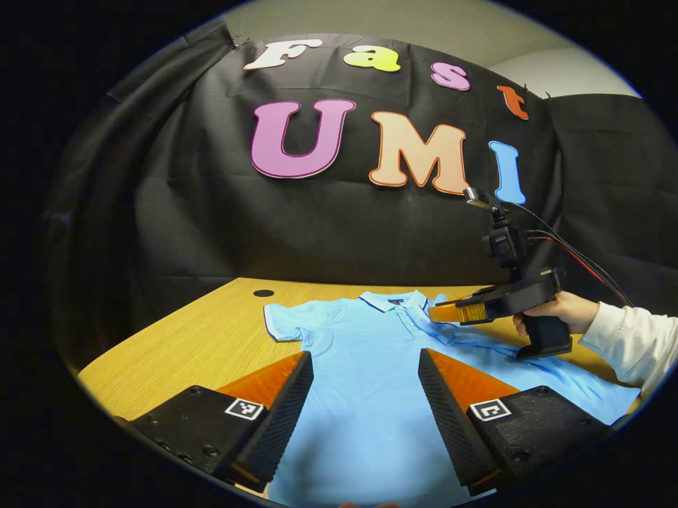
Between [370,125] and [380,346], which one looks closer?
[380,346]

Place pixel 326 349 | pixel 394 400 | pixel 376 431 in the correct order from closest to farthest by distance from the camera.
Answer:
pixel 376 431, pixel 394 400, pixel 326 349

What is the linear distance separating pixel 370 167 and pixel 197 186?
0.54 m

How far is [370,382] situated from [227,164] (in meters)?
0.71

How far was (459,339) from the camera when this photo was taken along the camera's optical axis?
28.4cm

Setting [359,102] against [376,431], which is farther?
[359,102]

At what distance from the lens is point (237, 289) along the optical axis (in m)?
0.55

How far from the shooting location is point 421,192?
2.039 ft

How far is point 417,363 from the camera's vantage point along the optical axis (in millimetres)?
246

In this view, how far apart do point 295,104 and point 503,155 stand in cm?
75.6

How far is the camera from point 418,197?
62.4 centimetres

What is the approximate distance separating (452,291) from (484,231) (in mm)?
256

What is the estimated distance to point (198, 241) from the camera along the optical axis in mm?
608

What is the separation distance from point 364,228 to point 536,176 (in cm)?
74.3

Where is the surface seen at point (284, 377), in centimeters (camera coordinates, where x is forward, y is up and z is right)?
(10.7, -7.8, -3.3)

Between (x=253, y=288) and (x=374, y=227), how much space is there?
0.39 meters

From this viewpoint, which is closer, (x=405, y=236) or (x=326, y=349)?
(x=326, y=349)

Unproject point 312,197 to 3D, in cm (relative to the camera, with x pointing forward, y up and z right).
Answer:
(62.6, 18.4, -7.9)

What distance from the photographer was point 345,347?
0.970ft

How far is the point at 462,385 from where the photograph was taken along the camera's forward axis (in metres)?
0.08

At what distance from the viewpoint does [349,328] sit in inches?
14.35

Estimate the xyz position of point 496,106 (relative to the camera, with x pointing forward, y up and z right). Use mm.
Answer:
(567, 720, 619)

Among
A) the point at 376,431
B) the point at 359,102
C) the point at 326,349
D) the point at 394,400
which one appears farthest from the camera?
the point at 359,102
